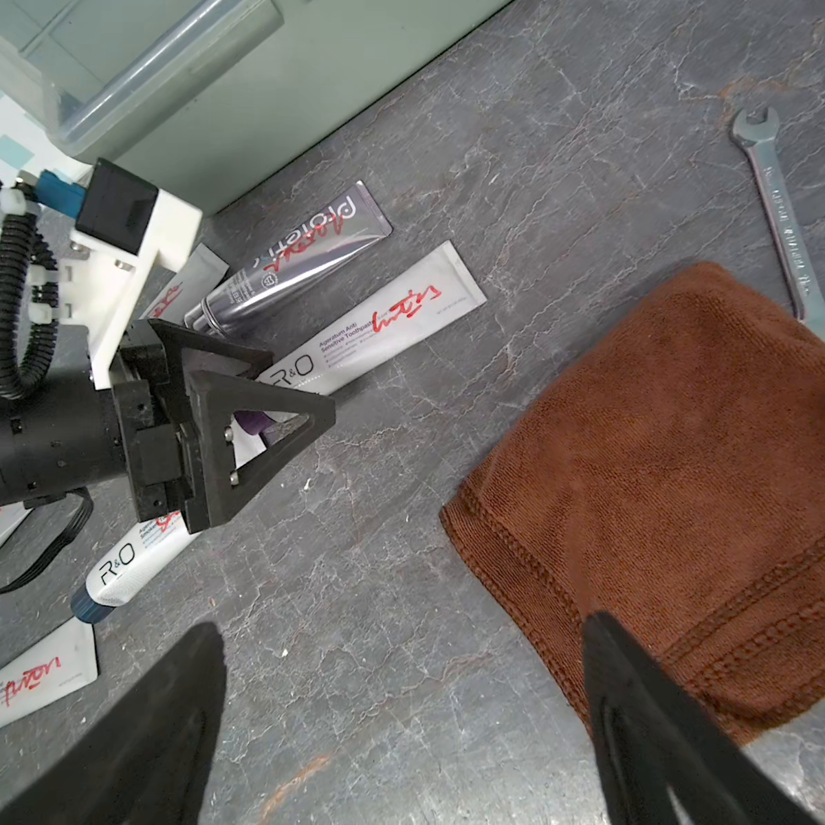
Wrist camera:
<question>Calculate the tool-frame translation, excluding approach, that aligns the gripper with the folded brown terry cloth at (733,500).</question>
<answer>14.3 cm right; 3.6 cm down</answer>
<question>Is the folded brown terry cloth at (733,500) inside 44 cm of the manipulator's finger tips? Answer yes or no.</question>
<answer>yes</answer>
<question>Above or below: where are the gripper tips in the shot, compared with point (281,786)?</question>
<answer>above</answer>
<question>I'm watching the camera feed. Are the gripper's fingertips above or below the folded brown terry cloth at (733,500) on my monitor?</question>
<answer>below</answer>
